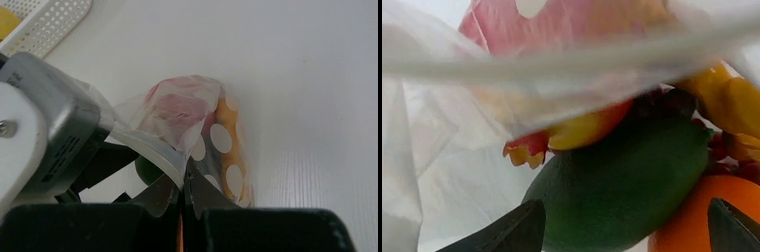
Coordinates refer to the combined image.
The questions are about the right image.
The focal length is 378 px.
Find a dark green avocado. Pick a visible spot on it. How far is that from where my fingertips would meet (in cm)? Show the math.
Where the fingertips would meet: at (624, 209), depth ≈ 14.9 cm
Dark green avocado: at (617, 189), depth ≈ 16.1 cm
Ahead = object depth - fingertip depth = 16.1 - 14.9 = 1.2 cm
Right of the fingertips ≈ -0.3 cm
Down from the fingertips ≈ -0.7 cm
Total distance = √(ahead² + right² + down²) = √(1.2² + (-0.3)² + (-0.7)²) = 1.4 cm
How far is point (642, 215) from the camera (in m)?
0.16
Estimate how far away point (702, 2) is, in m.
0.25
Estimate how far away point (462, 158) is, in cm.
24.2
